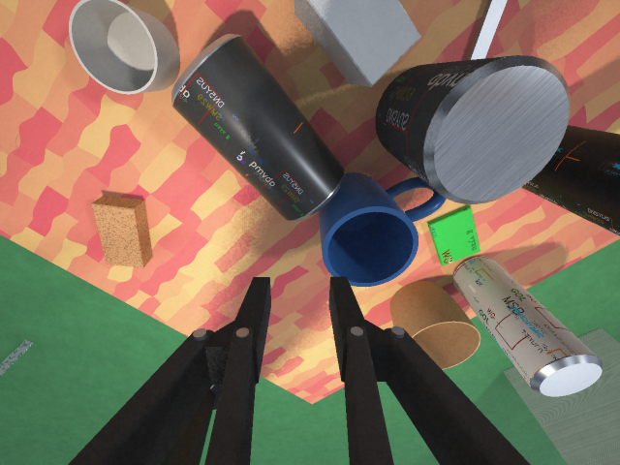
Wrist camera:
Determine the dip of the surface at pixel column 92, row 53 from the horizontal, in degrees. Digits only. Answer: 90
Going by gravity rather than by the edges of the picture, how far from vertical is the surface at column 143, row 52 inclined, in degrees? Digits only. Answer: 90
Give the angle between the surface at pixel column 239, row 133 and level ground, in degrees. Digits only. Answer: 6
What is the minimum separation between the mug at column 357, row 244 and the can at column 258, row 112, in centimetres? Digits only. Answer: 0.6
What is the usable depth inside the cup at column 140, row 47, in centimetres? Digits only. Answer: 3.5
